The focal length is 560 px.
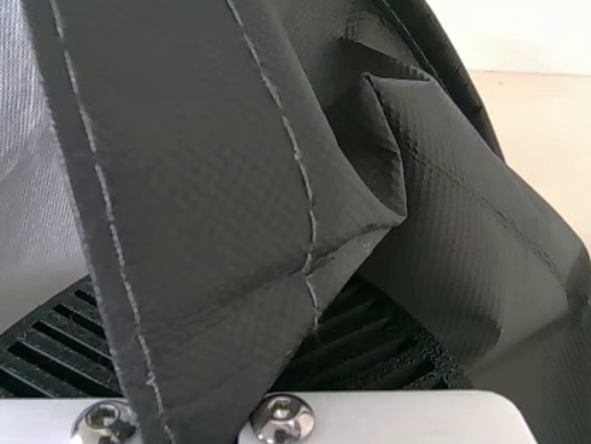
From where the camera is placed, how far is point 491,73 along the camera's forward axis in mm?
463

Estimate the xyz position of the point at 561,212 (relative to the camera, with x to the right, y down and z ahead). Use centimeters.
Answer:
(18.0, -0.7, 38.4)

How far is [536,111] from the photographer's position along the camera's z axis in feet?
1.404

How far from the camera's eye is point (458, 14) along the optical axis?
0.424 metres

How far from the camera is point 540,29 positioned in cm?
40.2

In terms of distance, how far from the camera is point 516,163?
0.415 metres

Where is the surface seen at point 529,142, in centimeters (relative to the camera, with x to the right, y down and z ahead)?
(17.3, -5.9, 41.9)

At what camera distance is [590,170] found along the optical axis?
0.388 m

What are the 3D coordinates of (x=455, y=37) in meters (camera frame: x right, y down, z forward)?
(0.127, -0.147, 0.446)

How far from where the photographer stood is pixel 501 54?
0.442 metres

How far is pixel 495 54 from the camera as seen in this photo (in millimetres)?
445

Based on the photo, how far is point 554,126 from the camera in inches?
16.34
